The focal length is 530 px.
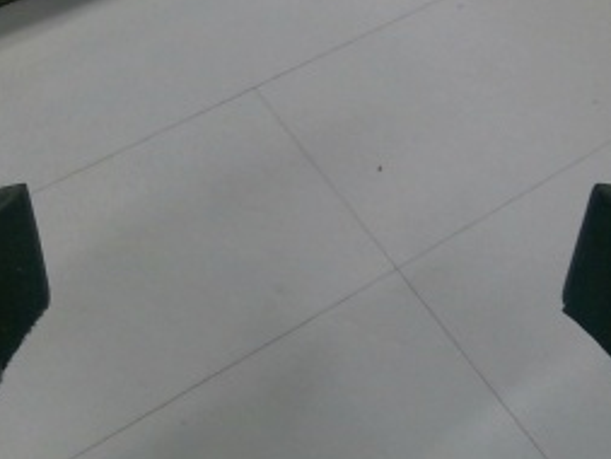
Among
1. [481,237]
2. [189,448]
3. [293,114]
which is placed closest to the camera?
[189,448]

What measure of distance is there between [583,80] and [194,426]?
0.18 metres

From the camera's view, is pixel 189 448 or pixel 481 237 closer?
pixel 189 448

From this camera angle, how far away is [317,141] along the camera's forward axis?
0.19 m

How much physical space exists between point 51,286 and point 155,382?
0.162 feet

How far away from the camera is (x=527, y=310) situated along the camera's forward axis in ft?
0.52

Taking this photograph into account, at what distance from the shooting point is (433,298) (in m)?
0.16

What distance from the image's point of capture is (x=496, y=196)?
0.585ft

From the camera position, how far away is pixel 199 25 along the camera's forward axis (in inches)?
8.89

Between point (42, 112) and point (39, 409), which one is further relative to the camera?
point (42, 112)

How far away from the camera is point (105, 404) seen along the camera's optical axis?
0.476 feet

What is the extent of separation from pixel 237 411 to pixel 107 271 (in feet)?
0.21

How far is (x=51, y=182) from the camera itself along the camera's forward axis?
7.29 inches

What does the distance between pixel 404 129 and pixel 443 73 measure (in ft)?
0.10

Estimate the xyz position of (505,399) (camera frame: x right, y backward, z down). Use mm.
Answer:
(55, -145, 47)

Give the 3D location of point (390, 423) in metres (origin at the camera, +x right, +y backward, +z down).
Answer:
(0.023, -0.142, 0.053)

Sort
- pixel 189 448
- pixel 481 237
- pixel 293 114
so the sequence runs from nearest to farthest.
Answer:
pixel 189 448
pixel 481 237
pixel 293 114

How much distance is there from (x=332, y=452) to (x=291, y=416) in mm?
14

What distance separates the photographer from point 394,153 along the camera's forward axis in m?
0.19

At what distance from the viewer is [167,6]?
233mm

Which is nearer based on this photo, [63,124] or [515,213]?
[515,213]

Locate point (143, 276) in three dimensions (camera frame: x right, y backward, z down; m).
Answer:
(-0.052, -0.166, 0.015)
